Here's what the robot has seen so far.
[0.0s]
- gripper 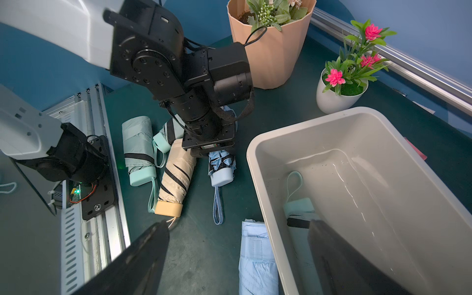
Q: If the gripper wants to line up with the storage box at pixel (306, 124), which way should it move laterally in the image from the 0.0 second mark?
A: right
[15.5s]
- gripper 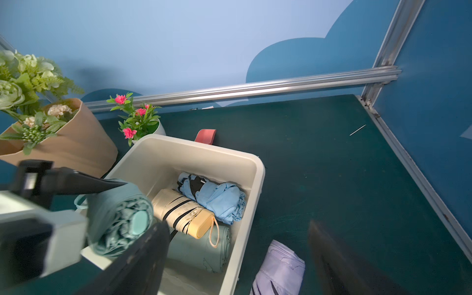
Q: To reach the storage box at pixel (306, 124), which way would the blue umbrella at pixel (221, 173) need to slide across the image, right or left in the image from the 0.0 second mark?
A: right
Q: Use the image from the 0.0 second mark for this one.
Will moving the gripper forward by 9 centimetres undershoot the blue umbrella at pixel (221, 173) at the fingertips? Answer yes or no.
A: yes
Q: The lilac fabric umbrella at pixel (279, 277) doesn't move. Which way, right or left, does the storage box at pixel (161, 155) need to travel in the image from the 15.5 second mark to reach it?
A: right
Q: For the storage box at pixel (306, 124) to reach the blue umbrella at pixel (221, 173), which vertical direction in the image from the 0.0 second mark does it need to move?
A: down
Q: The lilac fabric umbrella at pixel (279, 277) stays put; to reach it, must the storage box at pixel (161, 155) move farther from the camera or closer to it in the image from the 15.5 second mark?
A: closer
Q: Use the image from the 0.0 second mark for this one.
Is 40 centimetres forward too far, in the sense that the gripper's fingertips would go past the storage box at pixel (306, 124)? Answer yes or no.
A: yes
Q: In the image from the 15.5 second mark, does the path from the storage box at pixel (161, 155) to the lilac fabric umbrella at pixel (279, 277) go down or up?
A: down
